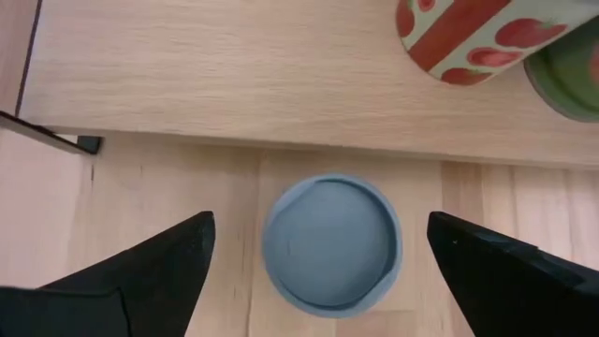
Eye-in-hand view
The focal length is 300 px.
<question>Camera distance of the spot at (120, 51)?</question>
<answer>About 125mm from the camera.</answer>
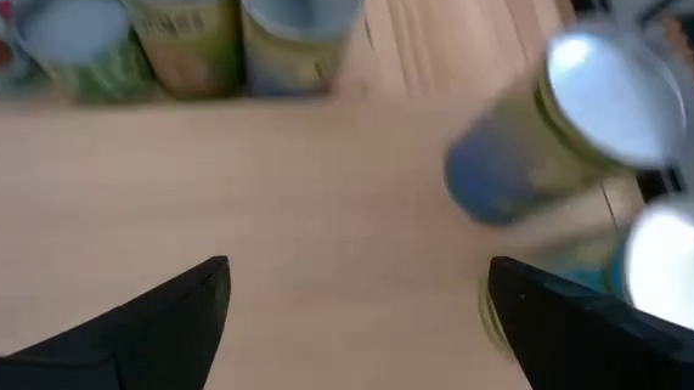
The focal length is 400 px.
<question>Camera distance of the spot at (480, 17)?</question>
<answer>About 358mm from the camera.</answer>
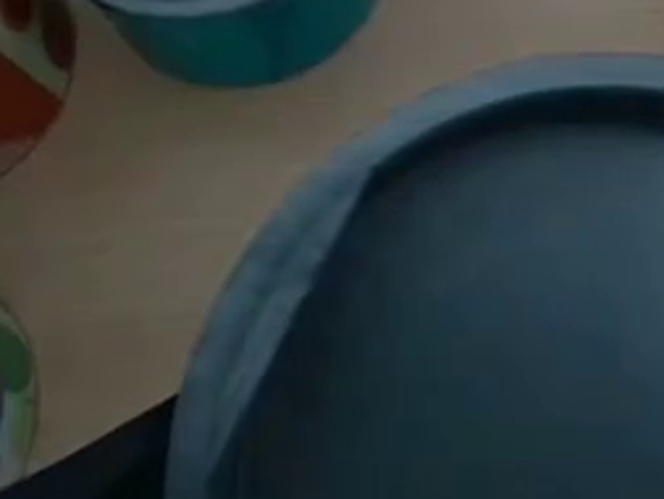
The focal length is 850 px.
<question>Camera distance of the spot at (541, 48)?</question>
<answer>About 171mm from the camera.</answer>
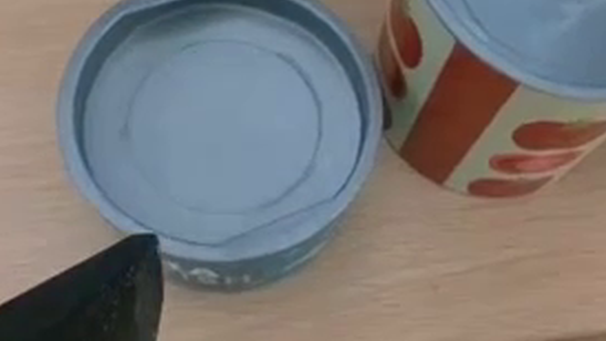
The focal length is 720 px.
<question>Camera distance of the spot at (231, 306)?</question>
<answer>About 167mm from the camera.</answer>
